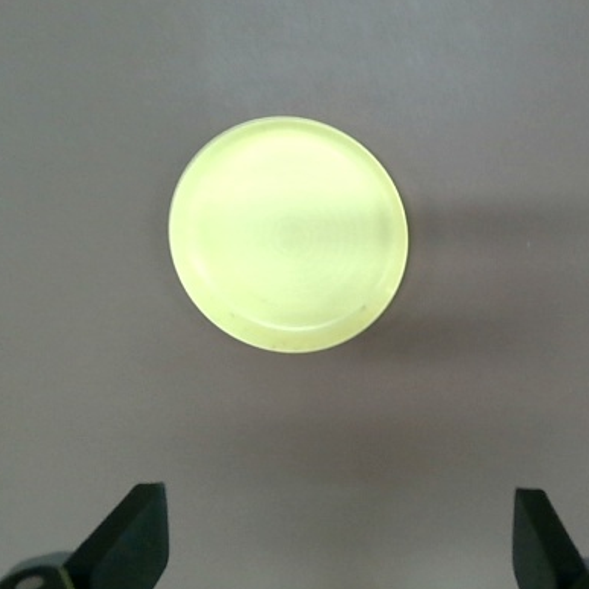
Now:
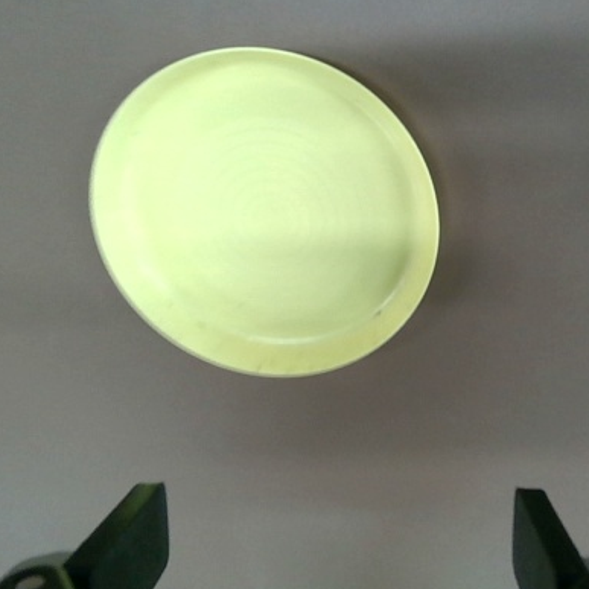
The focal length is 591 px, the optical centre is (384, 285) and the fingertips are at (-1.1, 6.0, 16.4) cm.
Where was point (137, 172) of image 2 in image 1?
[202, 199]
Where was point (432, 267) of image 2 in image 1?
[401, 274]
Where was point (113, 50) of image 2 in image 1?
[196, 119]
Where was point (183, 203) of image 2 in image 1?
[231, 223]
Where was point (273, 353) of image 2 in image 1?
[284, 337]
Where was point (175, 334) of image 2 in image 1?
[214, 318]
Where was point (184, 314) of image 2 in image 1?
[222, 305]
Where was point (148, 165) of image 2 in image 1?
[210, 194]
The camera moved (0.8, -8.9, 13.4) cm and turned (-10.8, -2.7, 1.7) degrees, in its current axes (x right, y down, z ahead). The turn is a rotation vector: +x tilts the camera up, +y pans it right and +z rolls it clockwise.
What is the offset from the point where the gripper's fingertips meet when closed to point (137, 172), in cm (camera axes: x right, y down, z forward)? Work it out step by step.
Same point in image 1: (202, 199)
Lens distortion: small
With the camera's turn undone = (202, 199) rotated by (10.8, 2.7, -1.7) degrees = (220, 88)
Parallax in y = 88 - 172 = -84 px
Pixels from centre = 88 - 285 = -197 px
Depth = (focal length * move down - pixels from centre * move ahead) / parallax = (591 * (-8.9) - (-197) * 13.4) / (-84) = (-5259.9 - (-2639.8)) / (-84) = -2620.1 / (-84) = 31.2 cm
Right of the camera = (x - centre x) * depth / focal length = (137 - 384) * 31.2 / 591 = -13.0 cm
Down from the camera = (y - centre y) * depth / focal length = (172 - 285) * 31.2 / 591 = -6.0 cm
From the fingertips = (right, down, depth) - fingertips = (-13.0, -6.0, 31.2) - (-1.1, 6.0, 16.4) = (-11.9, -12.0, 14.8) cm
Between the fingers? no
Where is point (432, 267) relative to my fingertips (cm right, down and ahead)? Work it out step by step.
Same point in image 1: (401, 274)
Lens distortion: small
With the camera's turn undone = (401, 274) rotated by (10.8, 2.7, -1.7) degrees = (428, 160)
Parallax in y = 160 - 267 = -107 px
Pixels from centre = 160 - 285 = -125 px
Depth = (focal length * move down - pixels from centre * move ahead) / parallax = (591 * (-8.9) - (-125) * 13.4) / (-107) = (-5259.9 - (-1675)) / (-107) = -3584.9 / (-107) = 33.5 cm
Right of the camera = (x - centre x) * depth / focal length = (432 - 384) * 33.5 / 591 = 2.7 cm
Down from the camera = (y - centre y) * depth / focal length = (267 - 285) * 33.5 / 591 = -1.0 cm
From the fingertips = (right, down, depth) - fingertips = (2.7, -1.0, 33.5) - (-1.1, 6.0, 16.4) = (3.8, -7.0, 17.1) cm
Between the fingers? no
